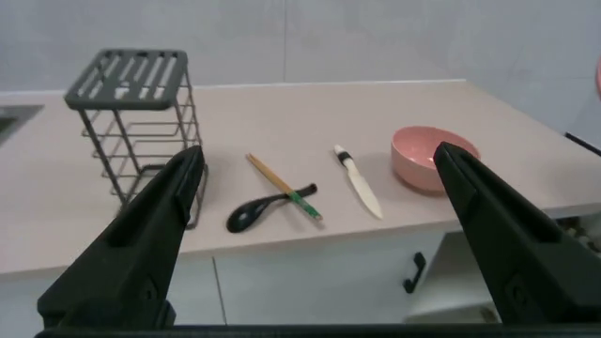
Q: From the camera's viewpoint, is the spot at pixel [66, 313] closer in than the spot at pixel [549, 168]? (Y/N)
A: Y
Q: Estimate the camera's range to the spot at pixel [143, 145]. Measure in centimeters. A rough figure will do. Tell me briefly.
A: 62cm, roughly.
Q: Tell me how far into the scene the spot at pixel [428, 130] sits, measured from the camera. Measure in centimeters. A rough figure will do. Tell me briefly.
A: About 59cm from the camera.
